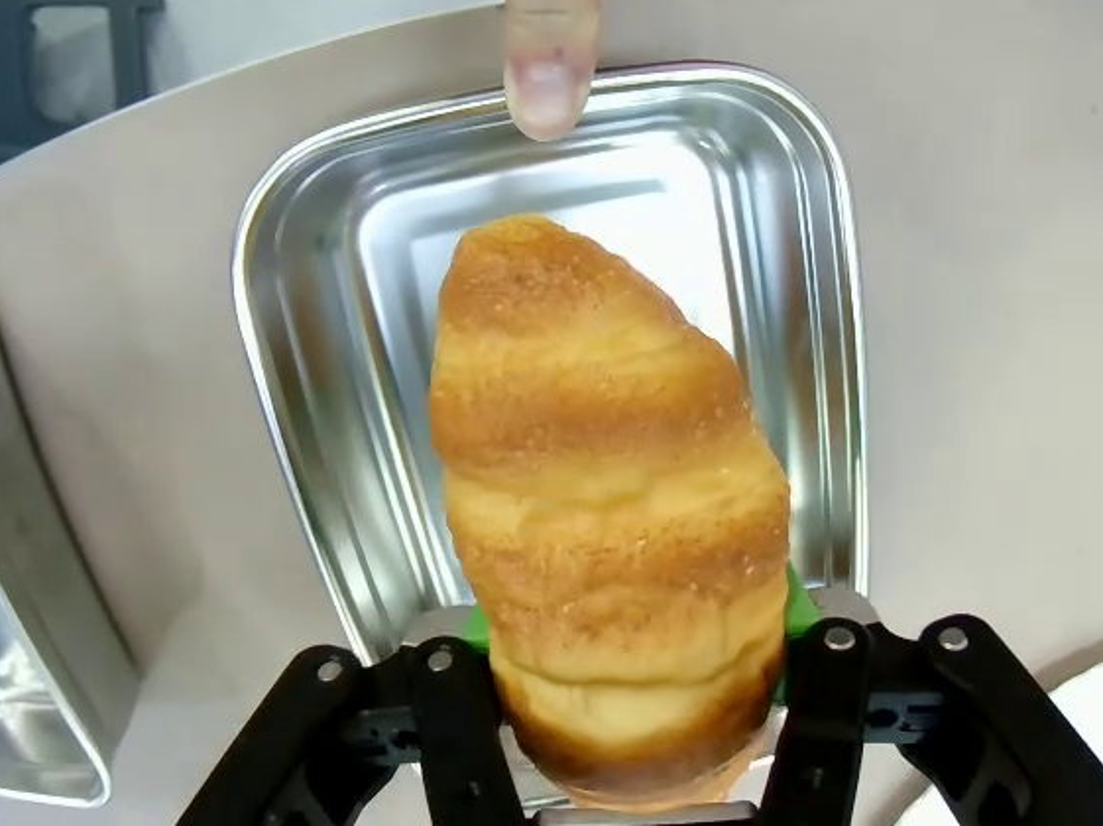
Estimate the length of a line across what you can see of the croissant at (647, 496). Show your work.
True span ~ 5.1 cm
Endpoints: (456, 555), (776, 458)
Span in pixels = sqrt((776 - 456)**2 + (555 - 458)**2) = 334 px
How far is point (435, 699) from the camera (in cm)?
9.6
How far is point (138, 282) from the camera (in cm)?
17.6
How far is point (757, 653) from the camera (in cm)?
10.2
